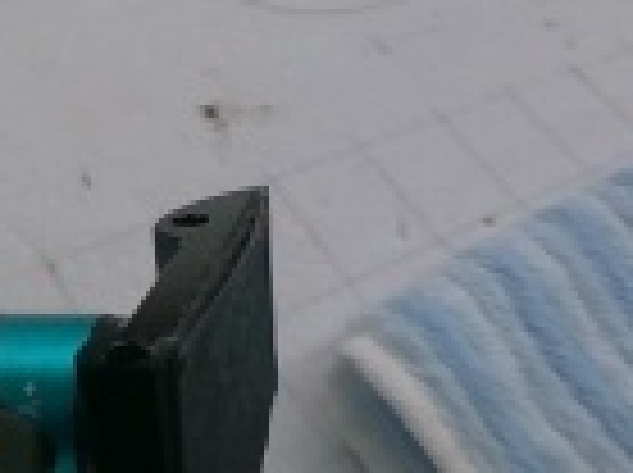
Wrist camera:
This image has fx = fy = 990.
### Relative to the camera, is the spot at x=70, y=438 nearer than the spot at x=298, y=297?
Yep.

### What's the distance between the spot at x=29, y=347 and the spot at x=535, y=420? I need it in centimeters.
8.7 cm.

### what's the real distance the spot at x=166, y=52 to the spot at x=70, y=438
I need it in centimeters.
12.0 cm.

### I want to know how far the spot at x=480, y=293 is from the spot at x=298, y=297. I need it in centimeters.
2.9 cm.

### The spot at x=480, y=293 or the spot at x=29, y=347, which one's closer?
The spot at x=29, y=347.

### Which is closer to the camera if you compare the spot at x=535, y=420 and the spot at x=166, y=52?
The spot at x=535, y=420.

